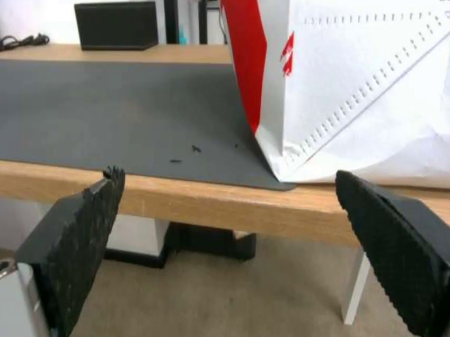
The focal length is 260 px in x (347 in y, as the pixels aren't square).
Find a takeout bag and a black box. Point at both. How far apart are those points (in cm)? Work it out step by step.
Takeout bag: pixel (351, 72), depth ~ 18.5 cm
Black box: pixel (121, 25), depth ~ 72.2 cm
Gap across the image ~ 44.3 cm
Depth gap = 72.2 - 18.5 = 53.7 cm
Total distance = sqrt(gap across the image**2 + depth gap**2) = sqrt(44.3**2 + 53.7**2) = 69.6 cm
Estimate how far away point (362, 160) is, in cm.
19.9
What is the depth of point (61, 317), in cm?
7.9
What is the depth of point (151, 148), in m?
0.28
